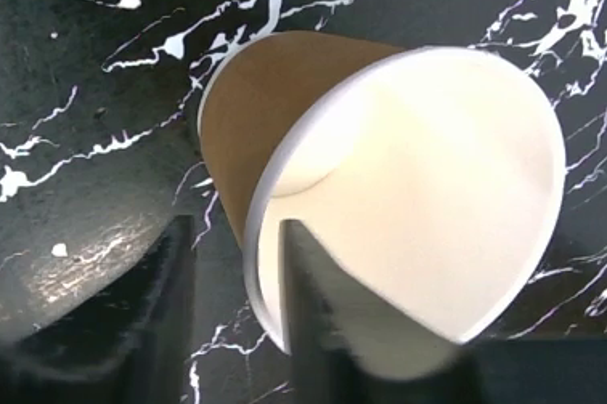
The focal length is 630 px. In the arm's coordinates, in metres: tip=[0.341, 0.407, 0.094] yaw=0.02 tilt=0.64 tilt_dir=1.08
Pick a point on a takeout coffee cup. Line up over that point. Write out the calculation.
Takeout coffee cup: pixel (418, 159)
Where the gripper would land: (161, 136)
Offset right in the picture ≈ 0.070 m
Offset up in the picture ≈ 0.000 m
Picture right, in the arm's axes = (cos(yaw), sin(yaw)) = (cos(0.02), sin(0.02)) = (1.000, 0.020)
Picture up, in the arm's axes = (-sin(yaw), cos(yaw)) = (-0.020, 1.000)
Move = offset right × picture right + offset up × picture up = 0.070 × (1.000, 0.020) + 0.000 × (-0.020, 1.000) = (0.070, 0.001) m
New position = tip + move = (0.341, 0.407) + (0.070, 0.001) = (0.411, 0.408) m
Length of the move = √(0.070² + 0.001²) = 0.070 m
Lined up before moving (within 0.02 m)? 0.070 ≥ 0.02, so no
